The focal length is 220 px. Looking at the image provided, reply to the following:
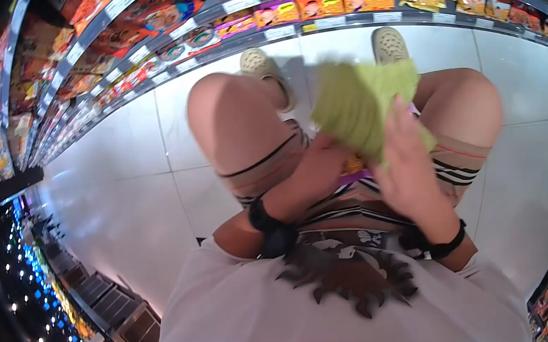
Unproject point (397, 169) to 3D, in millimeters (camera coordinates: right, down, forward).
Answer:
(150, 0, 234)

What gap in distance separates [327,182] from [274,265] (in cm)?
14.0

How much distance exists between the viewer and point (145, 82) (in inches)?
31.00

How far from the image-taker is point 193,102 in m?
0.342

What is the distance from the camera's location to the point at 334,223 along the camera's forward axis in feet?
1.308

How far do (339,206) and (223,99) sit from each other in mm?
303

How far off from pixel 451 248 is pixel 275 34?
733 millimetres

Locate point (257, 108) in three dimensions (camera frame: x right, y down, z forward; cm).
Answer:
(-3.3, -11.6, 39.1)

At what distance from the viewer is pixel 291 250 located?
0.330 meters

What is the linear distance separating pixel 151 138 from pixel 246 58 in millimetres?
722

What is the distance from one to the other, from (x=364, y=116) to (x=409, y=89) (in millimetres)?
110

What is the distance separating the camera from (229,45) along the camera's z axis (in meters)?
0.670

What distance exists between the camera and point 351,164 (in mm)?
273

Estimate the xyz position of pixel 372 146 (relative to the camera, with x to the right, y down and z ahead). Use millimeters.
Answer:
(103, -25, 210)

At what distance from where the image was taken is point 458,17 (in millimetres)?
375

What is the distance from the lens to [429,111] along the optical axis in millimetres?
307

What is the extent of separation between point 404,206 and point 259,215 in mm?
207

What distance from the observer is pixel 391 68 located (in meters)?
0.231
